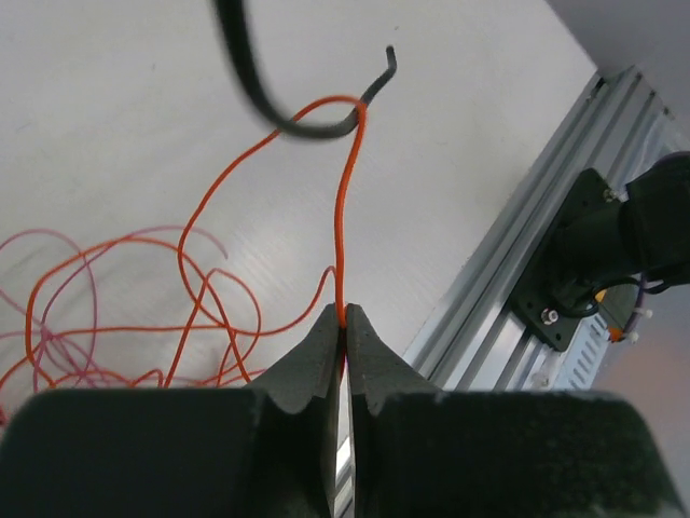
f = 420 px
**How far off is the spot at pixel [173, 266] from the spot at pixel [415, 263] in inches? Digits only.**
6.9

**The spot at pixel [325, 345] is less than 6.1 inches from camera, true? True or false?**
true

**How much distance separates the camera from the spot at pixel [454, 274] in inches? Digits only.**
13.6

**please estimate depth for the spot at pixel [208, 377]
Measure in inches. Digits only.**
9.8

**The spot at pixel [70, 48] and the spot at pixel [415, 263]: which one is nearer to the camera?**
spot at pixel [70, 48]

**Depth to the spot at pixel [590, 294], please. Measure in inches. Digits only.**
15.2

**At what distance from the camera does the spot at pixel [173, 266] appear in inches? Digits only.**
10.0

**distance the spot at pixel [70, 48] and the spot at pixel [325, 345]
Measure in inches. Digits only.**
10.6

